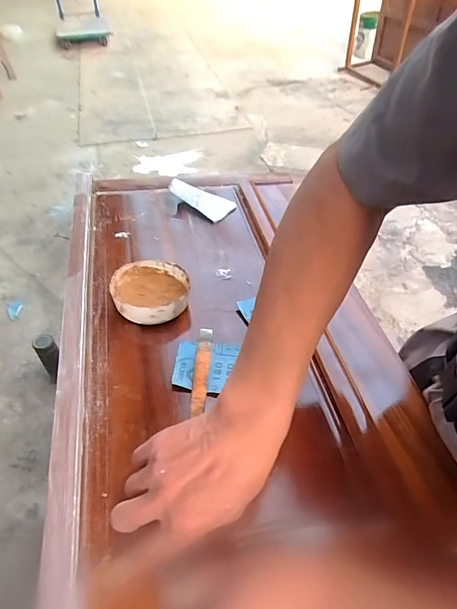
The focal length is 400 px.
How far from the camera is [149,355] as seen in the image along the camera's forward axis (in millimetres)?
504

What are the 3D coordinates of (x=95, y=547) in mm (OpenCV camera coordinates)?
(-115, 209, 344)

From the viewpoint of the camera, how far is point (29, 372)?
5.525ft

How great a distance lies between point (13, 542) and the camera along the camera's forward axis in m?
1.194

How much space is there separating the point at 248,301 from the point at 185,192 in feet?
0.943

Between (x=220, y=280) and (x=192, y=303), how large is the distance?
6.5 centimetres

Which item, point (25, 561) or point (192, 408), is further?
point (25, 561)

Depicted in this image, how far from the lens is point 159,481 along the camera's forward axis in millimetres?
310

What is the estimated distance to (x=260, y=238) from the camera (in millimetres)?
685

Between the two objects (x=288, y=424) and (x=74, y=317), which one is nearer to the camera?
(x=288, y=424)

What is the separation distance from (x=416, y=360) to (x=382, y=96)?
0.356 metres

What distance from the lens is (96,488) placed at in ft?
1.243

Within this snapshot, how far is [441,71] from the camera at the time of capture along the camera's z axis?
0.245 metres

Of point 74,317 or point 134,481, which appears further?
point 74,317

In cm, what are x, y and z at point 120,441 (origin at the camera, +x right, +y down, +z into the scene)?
(-11.1, 14.0, 40.8)

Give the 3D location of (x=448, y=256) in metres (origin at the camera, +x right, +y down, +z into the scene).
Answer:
(1.172, -0.254, 2.123)

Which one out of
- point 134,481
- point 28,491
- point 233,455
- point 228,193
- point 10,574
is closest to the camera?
point 233,455

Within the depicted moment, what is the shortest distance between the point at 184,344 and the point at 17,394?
1.394 metres

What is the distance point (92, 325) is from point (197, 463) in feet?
0.948

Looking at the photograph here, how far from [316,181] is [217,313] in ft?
0.851

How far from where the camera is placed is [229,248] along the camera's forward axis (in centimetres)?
65.8

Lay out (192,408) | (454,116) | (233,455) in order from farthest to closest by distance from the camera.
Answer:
(192,408)
(233,455)
(454,116)

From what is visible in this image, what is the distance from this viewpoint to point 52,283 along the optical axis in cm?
217.2
